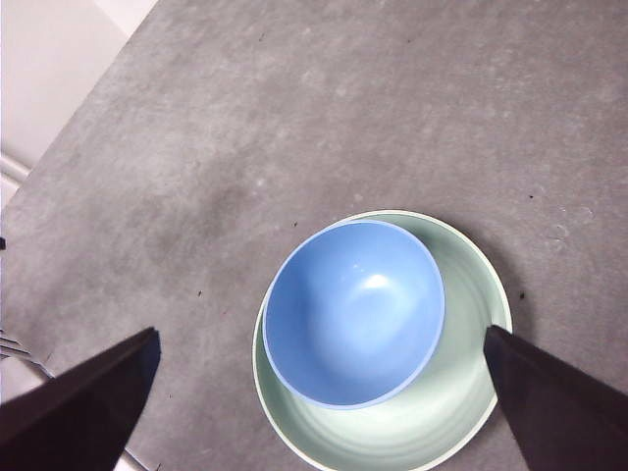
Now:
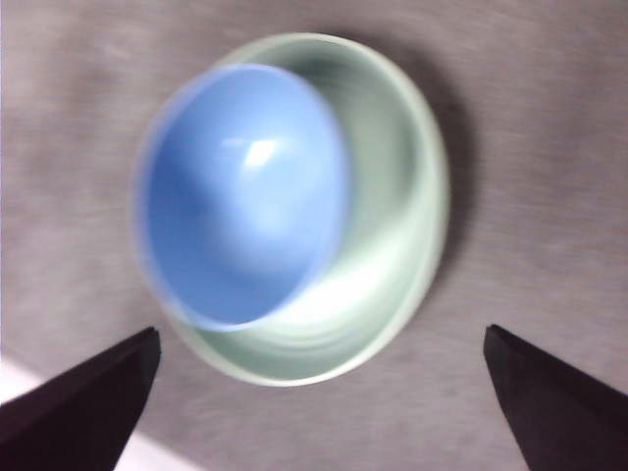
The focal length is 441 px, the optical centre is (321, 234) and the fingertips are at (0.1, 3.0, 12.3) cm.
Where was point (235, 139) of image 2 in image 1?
[350, 270]
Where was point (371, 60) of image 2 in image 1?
[464, 241]
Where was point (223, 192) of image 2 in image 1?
[327, 306]
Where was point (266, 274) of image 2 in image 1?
[351, 379]
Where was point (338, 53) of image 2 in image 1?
[441, 232]
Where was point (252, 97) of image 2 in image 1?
[376, 243]
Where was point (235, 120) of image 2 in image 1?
[357, 255]
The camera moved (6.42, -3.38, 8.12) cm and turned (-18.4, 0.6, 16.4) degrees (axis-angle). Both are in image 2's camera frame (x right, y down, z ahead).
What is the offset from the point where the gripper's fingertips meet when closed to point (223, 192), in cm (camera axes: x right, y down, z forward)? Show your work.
Same point in image 1: (327, 306)
Lens distortion: small
Without the rotation = (327, 306) rotated by (18.4, -0.6, -16.4) degrees = (322, 161)
Disparity in x = 322 - 223 = 99 px
Pixels from centre = 322 - 321 = 1 px
Depth = (focal length · move right - pixels from centre · move ahead) / disparity = (441 · 6.42 - 1 · 8.12) / 99 = (2831.22 - 8.12) / 99 = 2823.1 / 99 = 28.5 cm
Right of the camera = (x - centre x) · depth / focal length = (223 - 321) · 28.5 / 441 = -6.3 cm
Down from the camera = (y - centre y) · depth / focal length = (192 - 234) · 28.5 / 441 = -2.7 cm
From the fingertips = (right, down, depth) - fingertips = (-6.3, -2.7, 28.5) - (0.1, 3.0, 12.3) = (-6.4, -5.7, 16.2) cm
Between the fingers? no
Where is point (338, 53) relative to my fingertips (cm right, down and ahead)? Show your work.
Same point in image 1: (441, 232)
Lens distortion: small
Without the rotation = (441, 232) rotated by (18.4, -0.6, -16.4) degrees = (417, 51)
Disparity in x = 417 - 338 = 79 px
Pixels from centre = 417 - 321 = 96 px
Depth = (focal length · move right - pixels from centre · move ahead) / disparity = (441 · 6.42 - 96 · 8.12) / 79 = (2831.22 - 779.52) / 79 = 2051.7 / 79 = 26.0 cm
Right of the camera = (x - centre x) · depth / focal length = (338 - 321) · 26.0 / 441 = 1.0 cm
Down from the camera = (y - centre y) · depth / focal length = (53 - 234) · 26.0 / 441 = -10.7 cm
From the fingertips = (right, down, depth) - fingertips = (1.0, -10.7, 26.0) - (0.1, 3.0, 12.3) = (0.9, -13.7, 13.7) cm
Between the fingers? no
